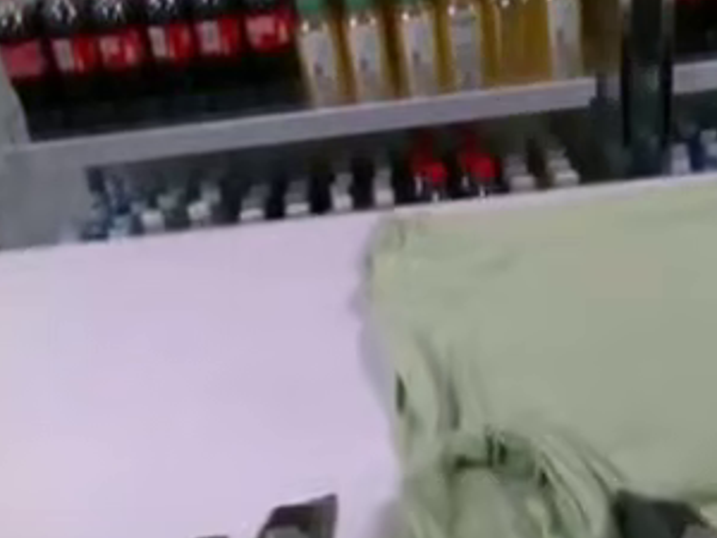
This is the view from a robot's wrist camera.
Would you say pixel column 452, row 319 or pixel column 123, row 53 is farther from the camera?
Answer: Pixel column 123, row 53
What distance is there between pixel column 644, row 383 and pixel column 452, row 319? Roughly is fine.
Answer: 10 centimeters
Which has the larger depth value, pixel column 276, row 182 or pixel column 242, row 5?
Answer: Pixel column 276, row 182
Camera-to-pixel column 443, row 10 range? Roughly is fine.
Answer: 116 centimeters
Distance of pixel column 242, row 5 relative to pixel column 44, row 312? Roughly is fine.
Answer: 82 centimeters
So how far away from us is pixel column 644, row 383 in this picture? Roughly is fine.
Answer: 31 centimeters
